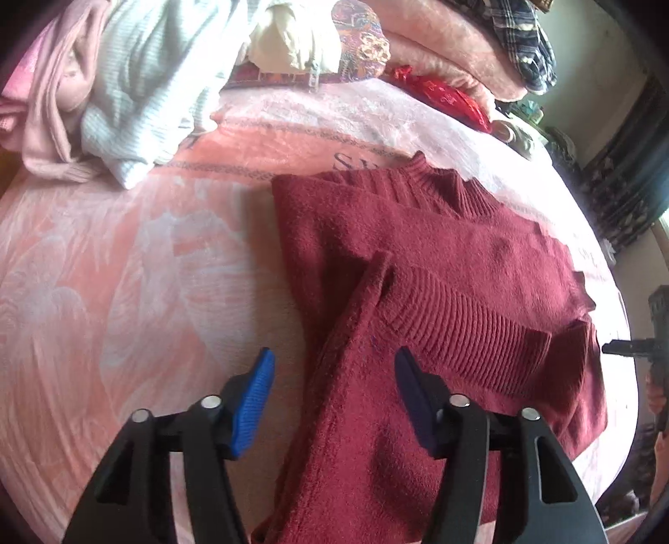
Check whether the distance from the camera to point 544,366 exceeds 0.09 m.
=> Yes
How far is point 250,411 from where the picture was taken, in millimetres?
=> It's 78 mm away.
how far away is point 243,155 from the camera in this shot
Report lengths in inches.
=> 9.9 in or so.
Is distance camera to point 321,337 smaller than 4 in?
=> No
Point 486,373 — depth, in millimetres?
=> Around 181 mm.
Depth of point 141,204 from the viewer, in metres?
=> Its depth is about 0.200 m.
